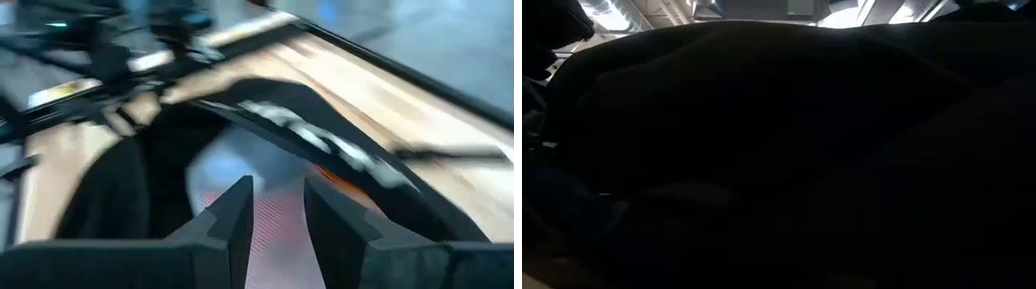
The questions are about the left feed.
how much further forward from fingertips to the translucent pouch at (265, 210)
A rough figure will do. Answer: ~20 cm
